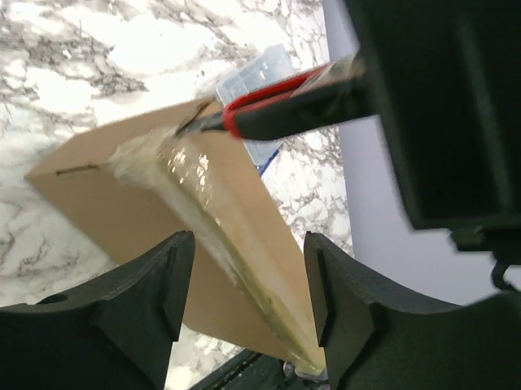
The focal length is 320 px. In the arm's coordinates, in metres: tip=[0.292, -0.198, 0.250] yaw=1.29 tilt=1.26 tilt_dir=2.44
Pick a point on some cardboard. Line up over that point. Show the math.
Cardboard: pixel (125, 218)
Where the gripper would land: (248, 239)
Offset right in the image ≈ 0.010 m (measured in the arm's xy plane; from this camera angle, the point appears left of the landing spot)
Offset up in the image ≈ 0.020 m
Image right, in the arm's axes = (cos(yaw), sin(yaw)) = (cos(1.29), sin(1.29)) = (0.277, 0.961)
Image up, in the arm's axes = (-sin(yaw), cos(yaw)) = (-0.961, 0.277)
Move = offset right × image right + offset up × image up = 0.010 × (0.277, 0.961) + 0.020 × (-0.961, 0.277) = (-0.016, 0.015) m
New position = tip + move = (0.292, -0.198) + (-0.016, 0.015) = (0.276, -0.183) m
Length of the move = √((-0.016)² + 0.015²) = 0.022 m
Lined up before moving (within 0.02 m)? 0.022 ≥ 0.02, so no
